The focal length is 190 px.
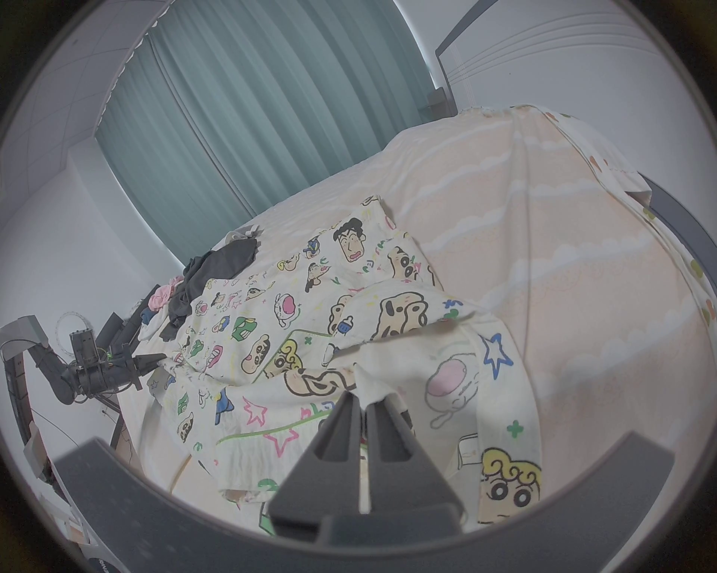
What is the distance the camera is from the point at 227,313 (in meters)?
0.334

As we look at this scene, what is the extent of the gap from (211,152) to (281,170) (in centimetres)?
68.1

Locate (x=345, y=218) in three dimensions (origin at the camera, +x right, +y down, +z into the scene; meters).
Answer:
(-0.017, -0.097, 0.267)

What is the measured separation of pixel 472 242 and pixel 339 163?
1.450m

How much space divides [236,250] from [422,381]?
0.627m

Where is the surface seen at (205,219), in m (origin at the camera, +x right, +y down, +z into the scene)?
(-1.579, -0.689, 1.610)

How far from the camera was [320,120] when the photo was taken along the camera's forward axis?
106.1 cm

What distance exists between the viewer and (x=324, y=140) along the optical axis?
1165 millimetres

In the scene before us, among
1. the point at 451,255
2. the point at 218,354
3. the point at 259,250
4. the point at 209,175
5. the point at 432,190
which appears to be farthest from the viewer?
the point at 209,175

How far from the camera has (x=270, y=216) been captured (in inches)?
39.05

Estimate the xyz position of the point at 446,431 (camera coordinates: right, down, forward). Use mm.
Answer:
(50, 82, 88)

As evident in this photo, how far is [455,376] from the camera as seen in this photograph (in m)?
0.106

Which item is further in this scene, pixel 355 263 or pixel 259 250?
pixel 259 250

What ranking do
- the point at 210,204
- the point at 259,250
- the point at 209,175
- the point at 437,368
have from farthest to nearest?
1. the point at 210,204
2. the point at 209,175
3. the point at 259,250
4. the point at 437,368

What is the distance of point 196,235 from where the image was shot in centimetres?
173.6

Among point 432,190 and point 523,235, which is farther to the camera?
point 432,190

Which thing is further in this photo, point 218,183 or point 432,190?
point 218,183

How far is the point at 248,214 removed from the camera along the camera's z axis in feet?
5.203

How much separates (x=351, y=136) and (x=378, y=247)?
138.1 centimetres

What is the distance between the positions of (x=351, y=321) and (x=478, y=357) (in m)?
0.102

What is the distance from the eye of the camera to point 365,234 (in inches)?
9.50

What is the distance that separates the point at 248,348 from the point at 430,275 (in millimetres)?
225

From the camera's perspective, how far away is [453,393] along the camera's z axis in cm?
10.2
